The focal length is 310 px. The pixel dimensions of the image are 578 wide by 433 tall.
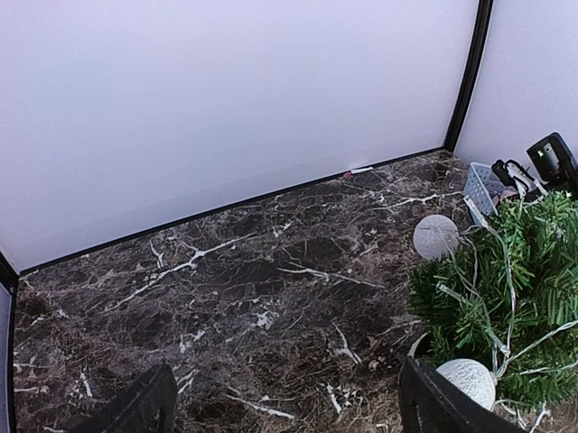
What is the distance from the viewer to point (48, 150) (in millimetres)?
381

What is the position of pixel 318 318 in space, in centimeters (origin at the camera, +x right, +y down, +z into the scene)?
(5.1, 14.1, 41.5)

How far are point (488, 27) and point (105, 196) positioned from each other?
1.008 m

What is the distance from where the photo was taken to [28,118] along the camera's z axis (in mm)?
336

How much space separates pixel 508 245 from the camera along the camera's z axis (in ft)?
0.552

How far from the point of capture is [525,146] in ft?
2.111

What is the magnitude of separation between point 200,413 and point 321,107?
557mm

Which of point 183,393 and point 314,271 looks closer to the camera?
point 183,393

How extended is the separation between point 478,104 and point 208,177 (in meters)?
0.777

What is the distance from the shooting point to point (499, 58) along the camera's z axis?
61.8 centimetres

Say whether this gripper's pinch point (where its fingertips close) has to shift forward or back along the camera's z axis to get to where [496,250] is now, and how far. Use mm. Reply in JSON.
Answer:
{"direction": "forward", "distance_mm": 86}

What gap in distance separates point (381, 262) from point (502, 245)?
0.330 meters

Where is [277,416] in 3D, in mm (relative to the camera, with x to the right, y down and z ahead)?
(-5, 230, 309)

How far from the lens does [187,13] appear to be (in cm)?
37.0

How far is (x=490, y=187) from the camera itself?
2.039ft

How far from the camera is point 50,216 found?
440mm

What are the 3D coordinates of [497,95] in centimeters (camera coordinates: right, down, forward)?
(60.0, -34.1, 67.2)

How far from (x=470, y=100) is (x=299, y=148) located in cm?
58.1

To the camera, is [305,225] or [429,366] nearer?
[429,366]

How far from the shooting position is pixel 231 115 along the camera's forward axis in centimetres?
50.9

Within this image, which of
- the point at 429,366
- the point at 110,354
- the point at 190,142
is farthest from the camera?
the point at 190,142

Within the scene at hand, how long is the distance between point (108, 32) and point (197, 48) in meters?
0.138

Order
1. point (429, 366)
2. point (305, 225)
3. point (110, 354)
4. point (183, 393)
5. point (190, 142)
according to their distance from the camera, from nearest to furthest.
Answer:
point (429, 366), point (183, 393), point (110, 354), point (190, 142), point (305, 225)

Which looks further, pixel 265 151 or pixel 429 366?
pixel 265 151

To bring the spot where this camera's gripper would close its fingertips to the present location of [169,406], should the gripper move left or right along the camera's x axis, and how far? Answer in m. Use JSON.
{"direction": "left", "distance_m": 0.043}

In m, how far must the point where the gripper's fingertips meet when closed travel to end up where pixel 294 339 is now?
0.316

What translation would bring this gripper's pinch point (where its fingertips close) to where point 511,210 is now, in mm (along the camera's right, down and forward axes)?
(162, -59, 87)
